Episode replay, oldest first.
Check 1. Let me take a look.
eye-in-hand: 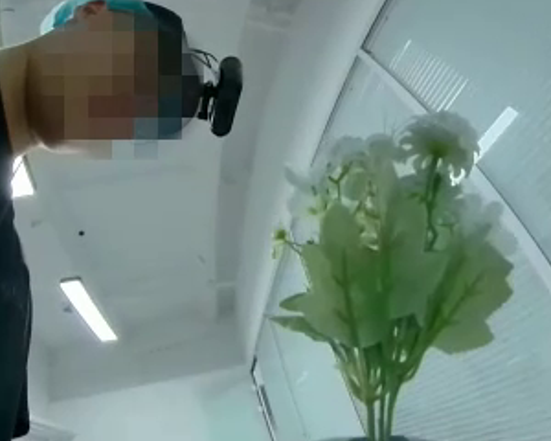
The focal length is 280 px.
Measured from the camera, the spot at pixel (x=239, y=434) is 287 cm away.
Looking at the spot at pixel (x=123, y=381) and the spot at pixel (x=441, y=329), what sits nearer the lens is the spot at pixel (x=441, y=329).
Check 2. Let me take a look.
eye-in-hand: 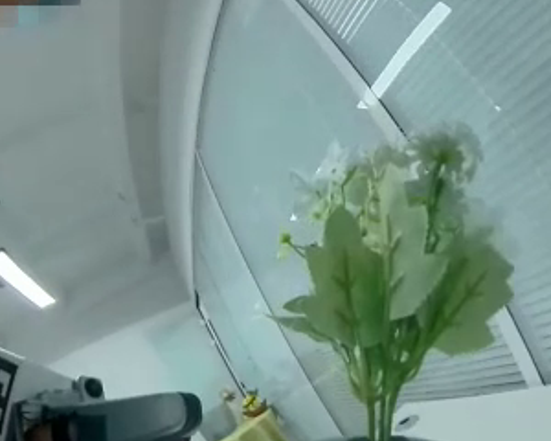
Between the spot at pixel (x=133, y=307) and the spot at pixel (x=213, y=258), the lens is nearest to the spot at pixel (x=213, y=258).
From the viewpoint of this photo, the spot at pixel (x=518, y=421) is 23 cm away.
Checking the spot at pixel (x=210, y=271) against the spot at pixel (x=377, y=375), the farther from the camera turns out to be the spot at pixel (x=210, y=271).
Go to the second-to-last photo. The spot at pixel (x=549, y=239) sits 39 cm from the camera.
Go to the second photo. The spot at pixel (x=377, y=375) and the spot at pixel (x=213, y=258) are 205 cm apart.
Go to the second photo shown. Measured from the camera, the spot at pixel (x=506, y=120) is 34 cm away.
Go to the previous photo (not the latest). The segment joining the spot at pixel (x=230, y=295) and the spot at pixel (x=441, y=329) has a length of 364 cm.
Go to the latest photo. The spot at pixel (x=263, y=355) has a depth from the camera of 167 cm.
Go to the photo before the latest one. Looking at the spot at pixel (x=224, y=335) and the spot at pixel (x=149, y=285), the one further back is the spot at pixel (x=224, y=335).
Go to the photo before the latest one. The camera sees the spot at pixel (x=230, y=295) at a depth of 356 cm.
